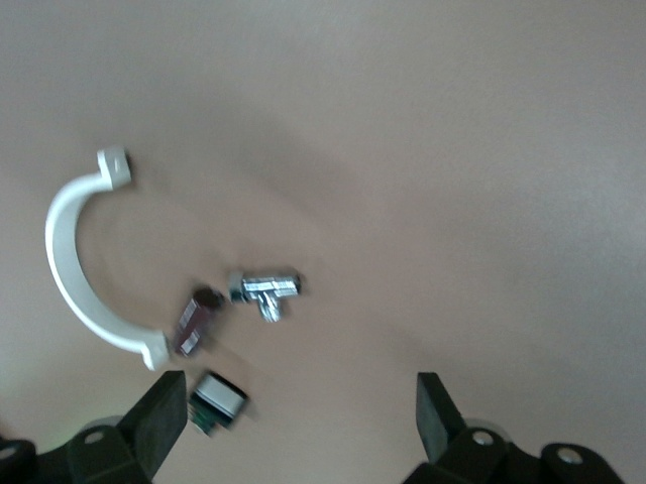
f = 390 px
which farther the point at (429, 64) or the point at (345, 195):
The point at (345, 195).
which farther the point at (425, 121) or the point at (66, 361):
The point at (66, 361).
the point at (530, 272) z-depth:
280mm.
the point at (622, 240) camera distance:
259mm.
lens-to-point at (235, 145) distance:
302mm.
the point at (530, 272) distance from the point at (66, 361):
467mm.
